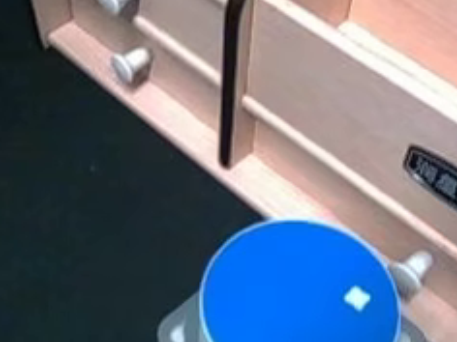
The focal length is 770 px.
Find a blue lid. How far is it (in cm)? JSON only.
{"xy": [299, 298], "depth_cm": 20.3}
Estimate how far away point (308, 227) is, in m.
0.22
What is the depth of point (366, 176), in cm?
24.0
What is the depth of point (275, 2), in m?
0.23
